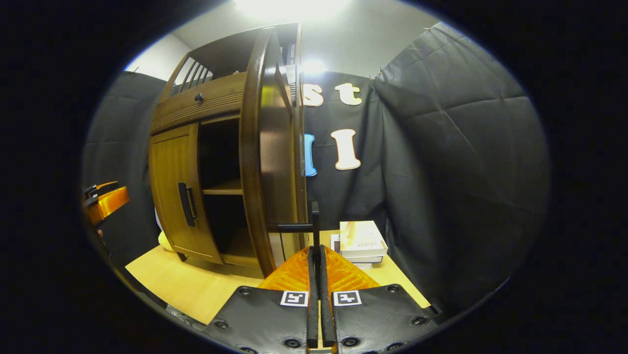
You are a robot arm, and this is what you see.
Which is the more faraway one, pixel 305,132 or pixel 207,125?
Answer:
pixel 305,132
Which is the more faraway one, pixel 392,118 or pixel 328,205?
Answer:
pixel 328,205
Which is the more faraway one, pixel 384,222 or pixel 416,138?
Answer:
pixel 384,222
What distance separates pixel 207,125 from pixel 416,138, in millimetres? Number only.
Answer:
912
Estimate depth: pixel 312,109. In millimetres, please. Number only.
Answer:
1072
